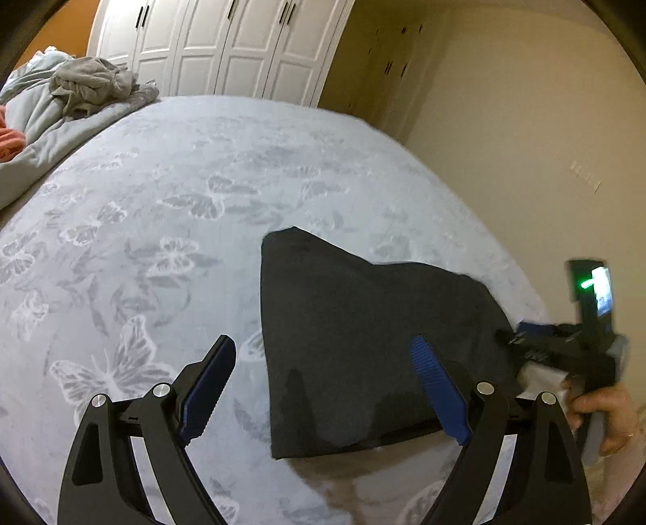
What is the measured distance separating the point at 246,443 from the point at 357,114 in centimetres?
440.0

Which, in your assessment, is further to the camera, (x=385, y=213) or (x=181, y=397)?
(x=385, y=213)

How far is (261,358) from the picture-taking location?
211 mm

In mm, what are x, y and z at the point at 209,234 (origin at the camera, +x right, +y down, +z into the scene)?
(-152, -50, 305)

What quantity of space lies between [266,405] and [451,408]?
159mm

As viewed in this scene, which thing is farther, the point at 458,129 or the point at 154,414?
the point at 458,129

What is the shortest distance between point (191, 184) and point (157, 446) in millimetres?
434

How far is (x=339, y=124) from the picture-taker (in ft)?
3.510

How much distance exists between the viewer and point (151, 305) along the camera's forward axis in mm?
209

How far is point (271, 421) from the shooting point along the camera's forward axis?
0.538 ft

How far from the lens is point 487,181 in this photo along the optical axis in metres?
1.629

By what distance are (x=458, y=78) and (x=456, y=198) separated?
2144 mm

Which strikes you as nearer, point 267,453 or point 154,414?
point 154,414

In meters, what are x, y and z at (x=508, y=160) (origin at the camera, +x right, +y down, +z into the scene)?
(1.430, -0.863, 1.399)

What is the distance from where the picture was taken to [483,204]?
170.2 cm

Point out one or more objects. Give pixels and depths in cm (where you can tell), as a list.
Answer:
- dark pants (363,347)
- beige wall (525,141)
- pale duvet (36,120)
- pale butterfly-print bed (161,225): 29.0 cm

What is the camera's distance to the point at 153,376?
16.4 centimetres

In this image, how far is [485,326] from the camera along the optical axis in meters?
0.258
